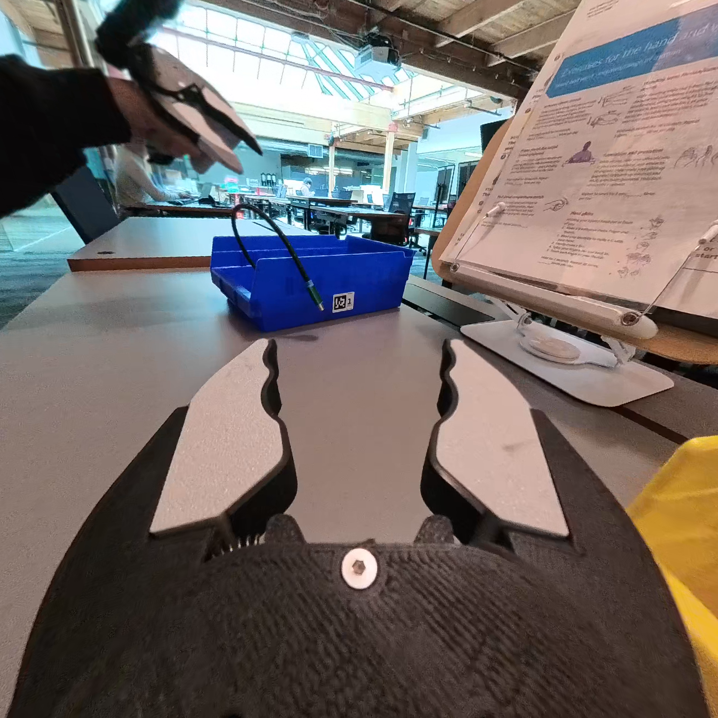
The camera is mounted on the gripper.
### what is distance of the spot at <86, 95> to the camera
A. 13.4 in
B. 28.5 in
A

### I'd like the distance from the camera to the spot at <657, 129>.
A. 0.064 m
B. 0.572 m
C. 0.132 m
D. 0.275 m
D

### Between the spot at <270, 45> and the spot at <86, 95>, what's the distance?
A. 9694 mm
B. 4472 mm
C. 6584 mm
C

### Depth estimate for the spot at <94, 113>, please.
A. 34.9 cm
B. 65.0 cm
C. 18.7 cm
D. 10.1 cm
A

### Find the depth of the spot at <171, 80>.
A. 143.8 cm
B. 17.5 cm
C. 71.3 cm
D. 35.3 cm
D

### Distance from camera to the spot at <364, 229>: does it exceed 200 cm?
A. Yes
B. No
A

